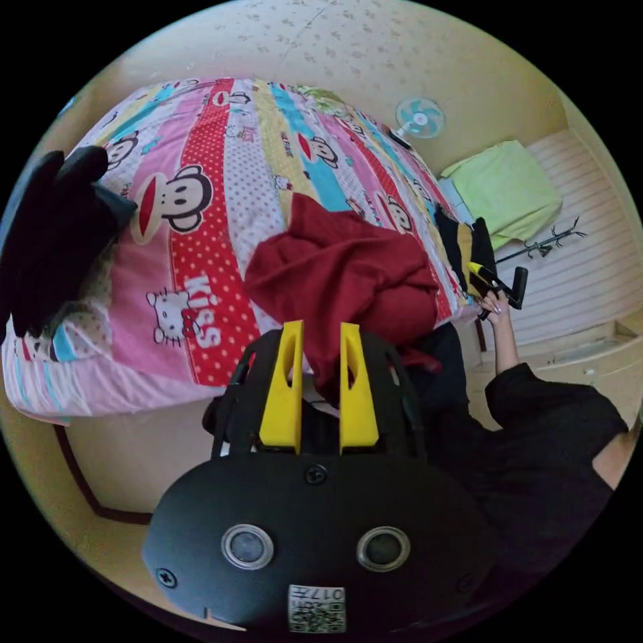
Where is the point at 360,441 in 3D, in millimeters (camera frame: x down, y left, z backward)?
(42, -13, -61)

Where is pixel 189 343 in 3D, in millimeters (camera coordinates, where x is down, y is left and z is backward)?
(20, 167, -196)

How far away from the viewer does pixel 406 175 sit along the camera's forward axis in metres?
0.685

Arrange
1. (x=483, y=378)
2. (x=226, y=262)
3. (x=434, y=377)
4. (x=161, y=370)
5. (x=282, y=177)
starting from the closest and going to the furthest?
(x=161, y=370) → (x=226, y=262) → (x=282, y=177) → (x=434, y=377) → (x=483, y=378)

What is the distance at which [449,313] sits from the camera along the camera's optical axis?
0.530m

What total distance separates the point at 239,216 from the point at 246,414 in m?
0.317

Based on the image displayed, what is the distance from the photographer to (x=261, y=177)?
30.1 centimetres

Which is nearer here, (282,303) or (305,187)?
(282,303)

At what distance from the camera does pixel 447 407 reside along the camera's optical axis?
43.7 centimetres

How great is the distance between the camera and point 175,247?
0.206m

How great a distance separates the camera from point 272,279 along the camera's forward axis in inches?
9.50

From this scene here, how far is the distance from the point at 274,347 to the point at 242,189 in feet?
1.134

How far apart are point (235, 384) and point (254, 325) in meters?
0.174

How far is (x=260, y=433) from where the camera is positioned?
0.062m

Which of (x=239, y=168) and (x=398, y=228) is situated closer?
(x=239, y=168)

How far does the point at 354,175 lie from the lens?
0.477 meters

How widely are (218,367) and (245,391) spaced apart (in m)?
0.172

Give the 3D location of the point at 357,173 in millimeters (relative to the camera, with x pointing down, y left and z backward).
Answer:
(-498, -105, -485)

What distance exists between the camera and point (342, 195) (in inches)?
16.37

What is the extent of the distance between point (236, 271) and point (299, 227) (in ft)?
0.428

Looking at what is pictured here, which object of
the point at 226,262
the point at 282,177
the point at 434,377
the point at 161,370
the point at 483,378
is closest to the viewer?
the point at 161,370

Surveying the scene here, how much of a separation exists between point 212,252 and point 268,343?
0.719ft
